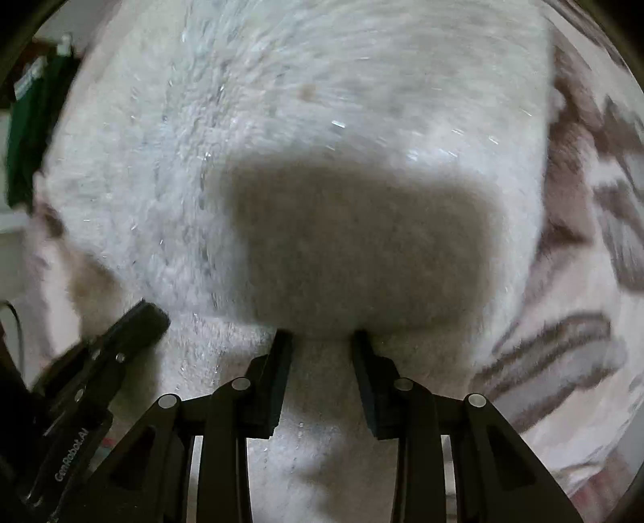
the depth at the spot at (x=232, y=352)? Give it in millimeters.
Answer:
108mm
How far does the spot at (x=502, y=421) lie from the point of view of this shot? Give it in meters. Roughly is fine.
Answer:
0.05m
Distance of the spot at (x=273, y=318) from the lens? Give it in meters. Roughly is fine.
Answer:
0.11m
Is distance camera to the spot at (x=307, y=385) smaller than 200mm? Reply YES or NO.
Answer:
YES
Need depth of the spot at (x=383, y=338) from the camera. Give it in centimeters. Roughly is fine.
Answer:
11cm
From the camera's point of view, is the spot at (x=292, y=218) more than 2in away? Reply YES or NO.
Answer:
YES
